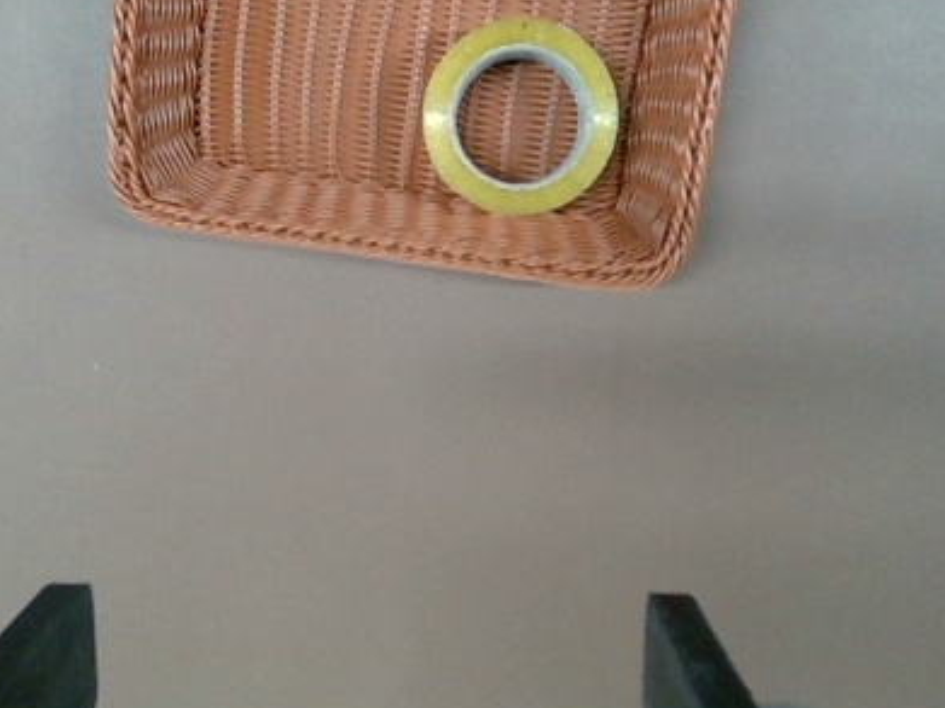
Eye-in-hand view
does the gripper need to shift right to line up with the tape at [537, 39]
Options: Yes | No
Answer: Yes
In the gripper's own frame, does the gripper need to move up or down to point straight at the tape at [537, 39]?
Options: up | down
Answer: up
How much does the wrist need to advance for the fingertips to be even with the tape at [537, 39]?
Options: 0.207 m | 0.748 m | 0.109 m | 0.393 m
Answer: 0.393 m
